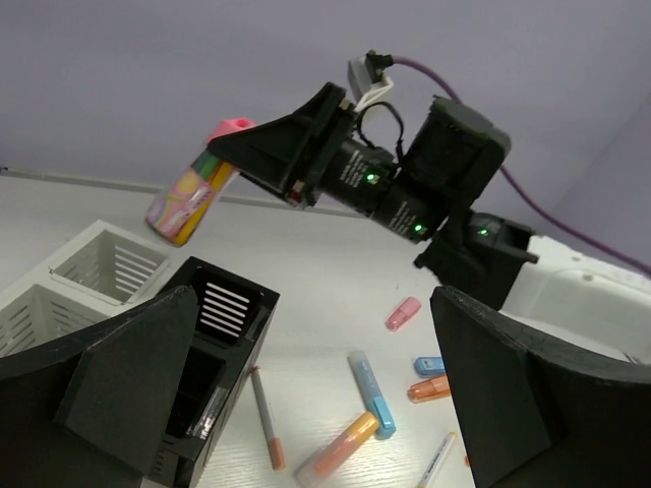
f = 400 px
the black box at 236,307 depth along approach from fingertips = 146mm
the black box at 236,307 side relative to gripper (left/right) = Left
